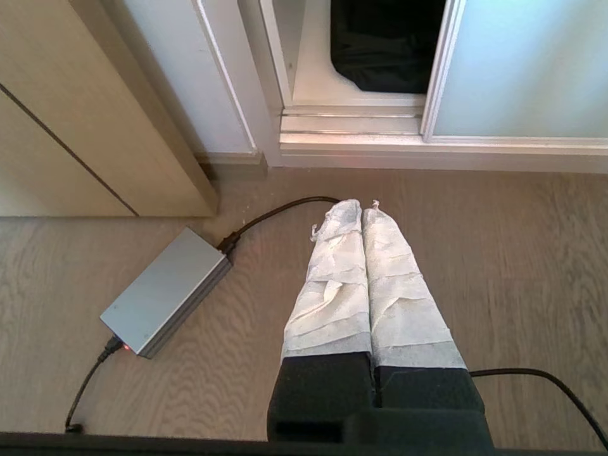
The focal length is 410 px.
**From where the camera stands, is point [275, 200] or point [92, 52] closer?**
point [92, 52]

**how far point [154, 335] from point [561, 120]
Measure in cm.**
79.0

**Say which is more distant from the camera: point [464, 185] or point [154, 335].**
point [464, 185]

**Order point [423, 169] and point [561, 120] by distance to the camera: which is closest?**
point [561, 120]

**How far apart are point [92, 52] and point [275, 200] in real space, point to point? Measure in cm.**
44.9

